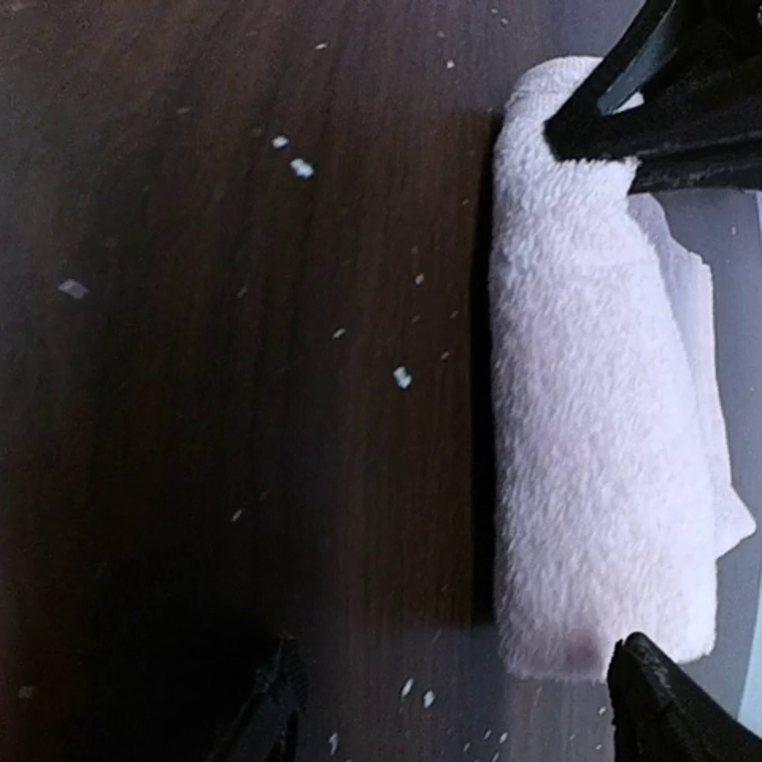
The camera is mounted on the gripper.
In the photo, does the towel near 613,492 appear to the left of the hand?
No.

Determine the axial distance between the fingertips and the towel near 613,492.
Around 0.025m forward.

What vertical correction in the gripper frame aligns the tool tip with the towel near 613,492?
Shift 0.023m up.

